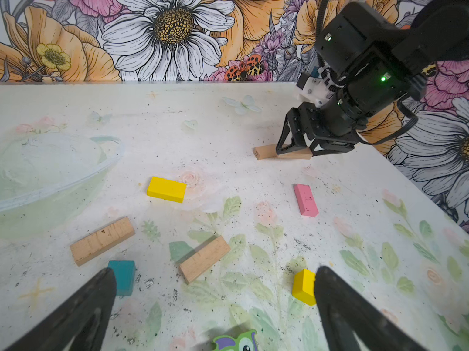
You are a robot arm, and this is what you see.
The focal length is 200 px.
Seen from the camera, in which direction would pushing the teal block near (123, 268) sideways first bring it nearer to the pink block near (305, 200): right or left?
right
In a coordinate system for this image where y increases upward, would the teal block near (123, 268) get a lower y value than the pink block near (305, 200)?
yes
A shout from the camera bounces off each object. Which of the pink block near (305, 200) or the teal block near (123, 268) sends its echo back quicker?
the teal block
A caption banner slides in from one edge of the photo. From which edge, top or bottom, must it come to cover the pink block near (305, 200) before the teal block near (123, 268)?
top
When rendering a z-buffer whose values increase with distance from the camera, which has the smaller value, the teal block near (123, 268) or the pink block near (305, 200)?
the teal block
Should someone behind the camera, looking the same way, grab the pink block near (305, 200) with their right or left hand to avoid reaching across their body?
right
